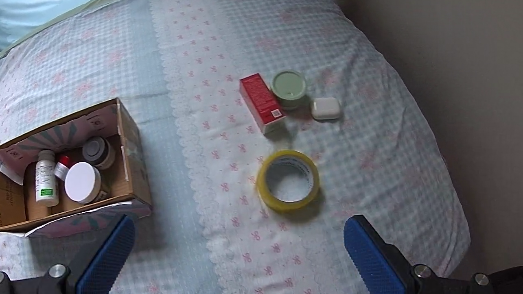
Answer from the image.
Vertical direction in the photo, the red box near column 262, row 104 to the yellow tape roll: down.
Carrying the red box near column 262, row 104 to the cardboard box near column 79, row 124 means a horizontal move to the left in the frame.
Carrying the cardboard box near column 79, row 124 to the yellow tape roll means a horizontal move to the right in the frame.
